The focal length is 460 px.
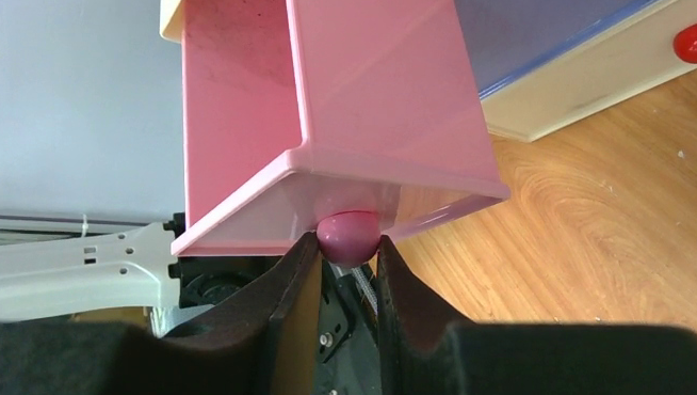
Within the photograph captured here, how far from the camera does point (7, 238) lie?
675mm

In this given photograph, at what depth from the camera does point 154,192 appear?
2.481 feet

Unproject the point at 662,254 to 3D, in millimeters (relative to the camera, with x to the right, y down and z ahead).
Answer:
(169, 31, 239)

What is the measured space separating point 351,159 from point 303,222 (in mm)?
38

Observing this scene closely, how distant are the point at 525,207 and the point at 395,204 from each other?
20.4 centimetres

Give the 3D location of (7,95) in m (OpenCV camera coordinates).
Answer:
(-0.419, -0.126, 0.571)

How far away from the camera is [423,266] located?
14.95 inches

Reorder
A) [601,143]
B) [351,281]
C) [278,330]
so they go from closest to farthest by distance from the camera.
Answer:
[278,330], [601,143], [351,281]

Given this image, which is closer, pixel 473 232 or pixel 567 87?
pixel 567 87

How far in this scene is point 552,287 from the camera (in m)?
0.287

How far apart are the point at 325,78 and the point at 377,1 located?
37 mm

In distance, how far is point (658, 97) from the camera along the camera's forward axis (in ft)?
0.808

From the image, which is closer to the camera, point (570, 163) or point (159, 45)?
point (570, 163)

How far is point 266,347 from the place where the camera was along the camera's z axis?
0.221ft

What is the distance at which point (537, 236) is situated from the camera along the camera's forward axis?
0.980ft

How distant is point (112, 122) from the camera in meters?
0.645

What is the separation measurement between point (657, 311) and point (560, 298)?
0.180 ft

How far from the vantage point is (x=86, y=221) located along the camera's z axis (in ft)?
2.403

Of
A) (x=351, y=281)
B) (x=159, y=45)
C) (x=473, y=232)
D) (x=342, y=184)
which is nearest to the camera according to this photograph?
(x=342, y=184)

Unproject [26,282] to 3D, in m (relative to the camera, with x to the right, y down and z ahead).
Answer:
(-0.244, 0.064, 0.355)

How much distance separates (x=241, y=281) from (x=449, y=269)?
0.609 feet

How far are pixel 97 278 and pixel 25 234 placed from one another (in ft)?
1.359
